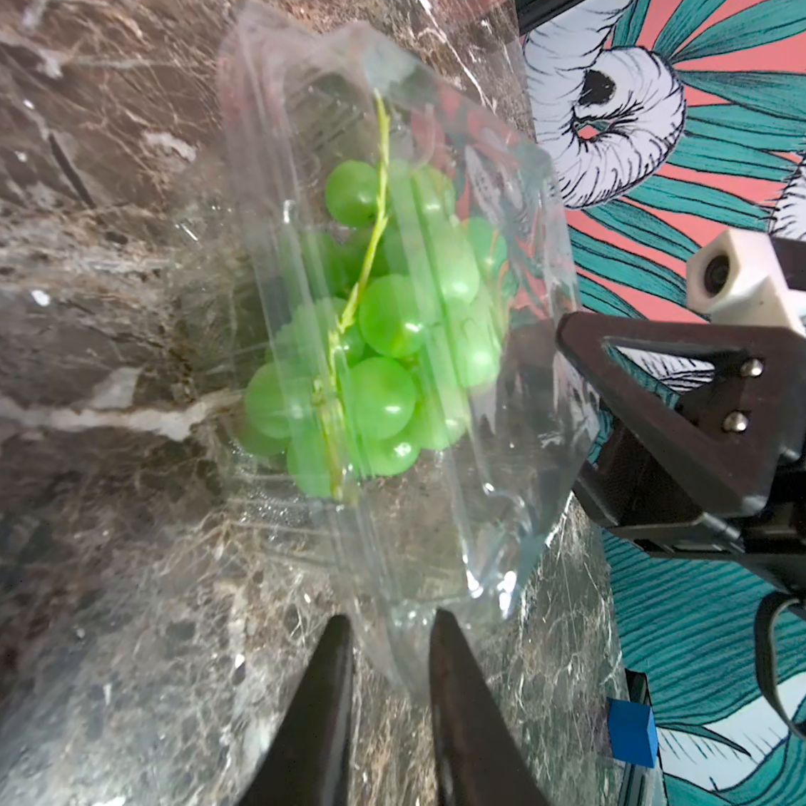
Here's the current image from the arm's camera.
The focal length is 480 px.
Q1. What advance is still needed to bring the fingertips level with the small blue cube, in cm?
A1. 15.3 cm along the approach axis.

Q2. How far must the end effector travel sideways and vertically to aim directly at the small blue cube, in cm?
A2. Shift 19.9 cm to the right and 33.9 cm down.

